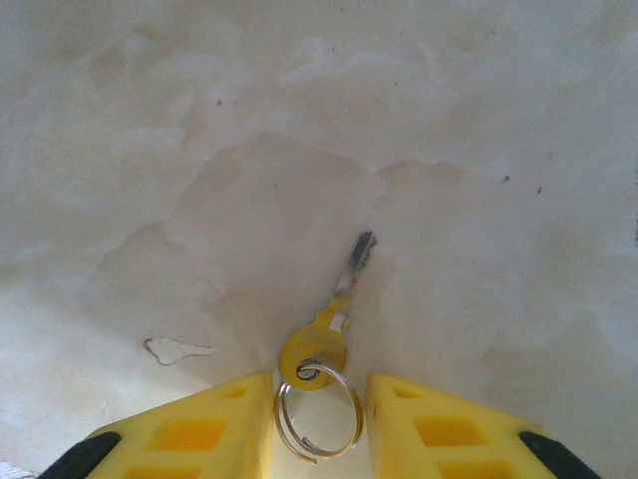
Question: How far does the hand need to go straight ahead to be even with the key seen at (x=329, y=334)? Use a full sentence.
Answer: The axial distance from the jaws to the key seen at (x=329, y=334) is 0.5 cm.

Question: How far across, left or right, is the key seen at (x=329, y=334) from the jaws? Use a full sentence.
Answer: Relative to the jaws, the side-to-side position of the key seen at (x=329, y=334) is 0.2 cm right.

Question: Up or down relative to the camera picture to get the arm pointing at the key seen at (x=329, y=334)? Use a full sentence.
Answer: In image space, the end effector points at the key seen at (x=329, y=334) after moving up.

